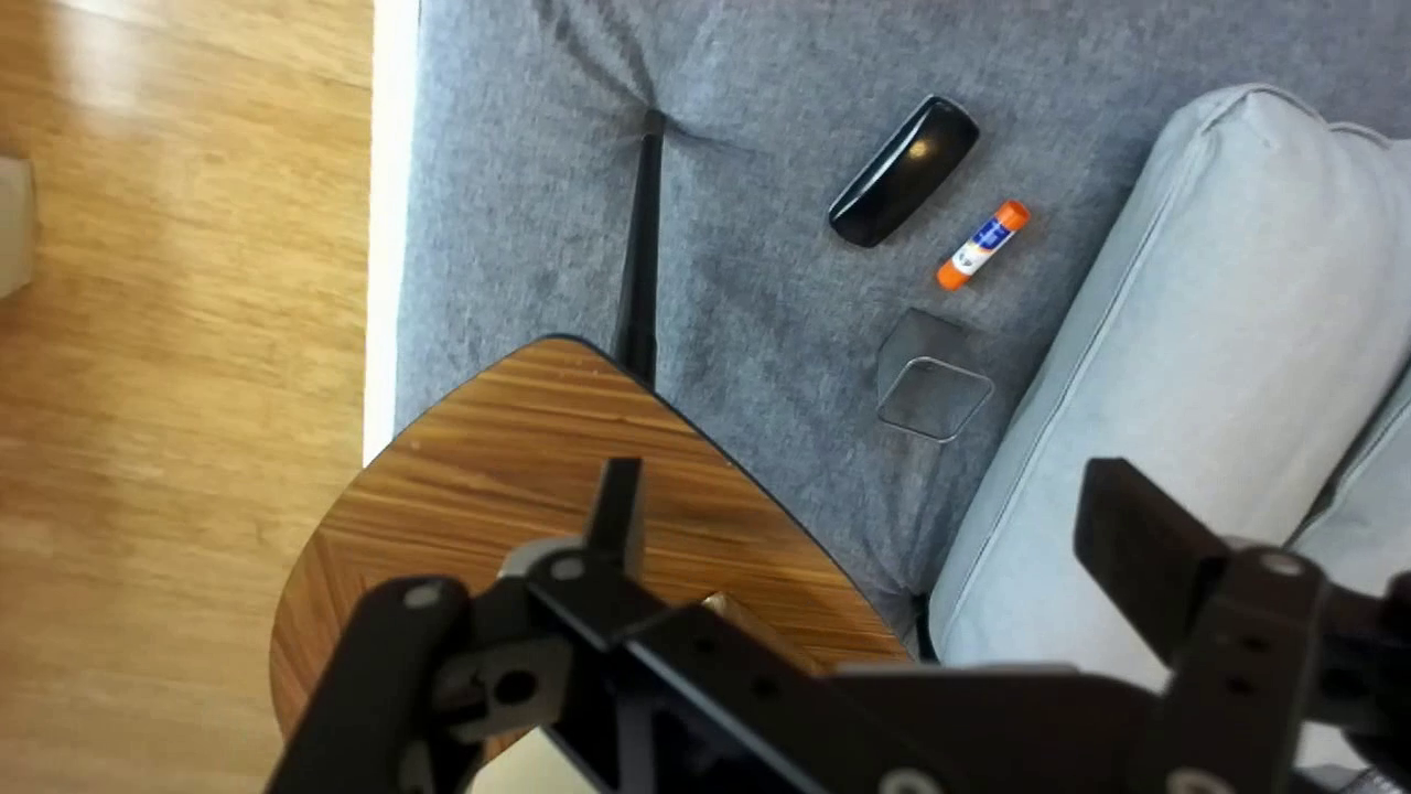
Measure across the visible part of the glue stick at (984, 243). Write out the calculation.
Real size ≈ 10.6 cm
Endpoints: (942, 286), (1023, 205)
Apparent size = sqrt((1023 - 942)^2 + (286 - 205)^2) = 115 px
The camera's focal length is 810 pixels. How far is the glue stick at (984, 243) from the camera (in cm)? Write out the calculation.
Distance = focal length * real size / apparent size = 810 * 10.6 / 115 = 74.7 cm
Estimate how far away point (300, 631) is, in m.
0.430
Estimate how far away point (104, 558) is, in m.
1.574
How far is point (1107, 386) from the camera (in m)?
0.740
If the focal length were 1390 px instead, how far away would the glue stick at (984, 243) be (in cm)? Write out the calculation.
Distance = focal length * real size / apparent size = 1390 * 10.6 / 115 = 128.1 cm
